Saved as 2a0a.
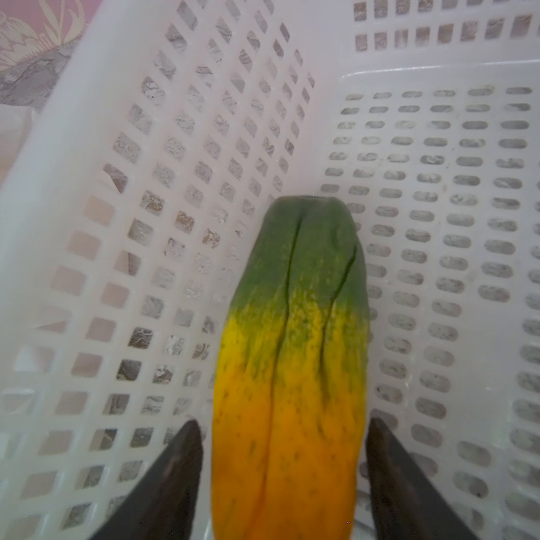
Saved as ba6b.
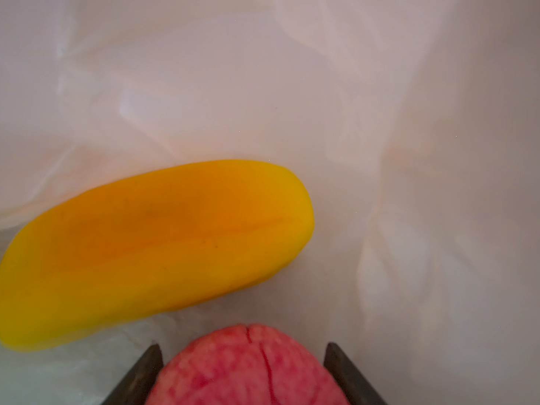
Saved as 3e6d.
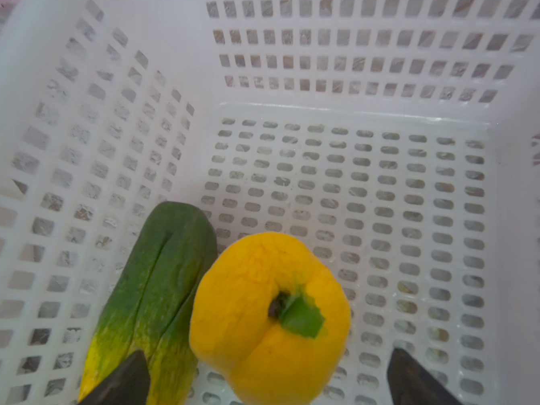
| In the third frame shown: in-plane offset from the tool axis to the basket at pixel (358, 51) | right by 5.3 centimeters / up by 9.4 centimeters |
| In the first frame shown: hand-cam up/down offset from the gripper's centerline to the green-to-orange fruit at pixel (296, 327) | up by 2.5 centimeters |
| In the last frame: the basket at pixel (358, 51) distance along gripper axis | 10.8 centimeters |
